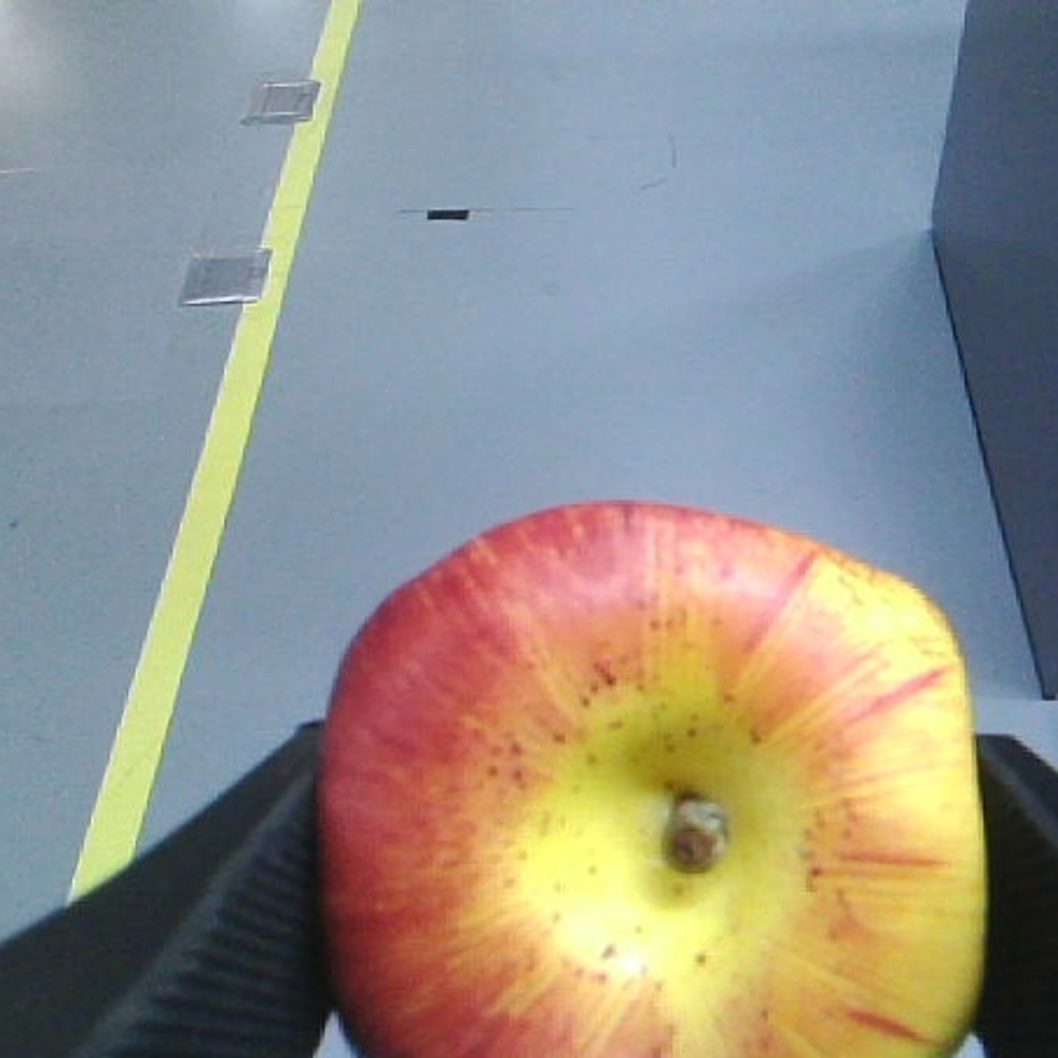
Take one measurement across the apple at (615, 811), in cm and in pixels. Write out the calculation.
Actual span ≈ 6.4 cm
Opposite edges: (318, 811), (979, 811)
Apparent span = 979 - 318 = 661 px
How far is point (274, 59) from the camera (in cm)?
204.3
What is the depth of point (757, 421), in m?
1.064
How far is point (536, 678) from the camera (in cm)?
11.4
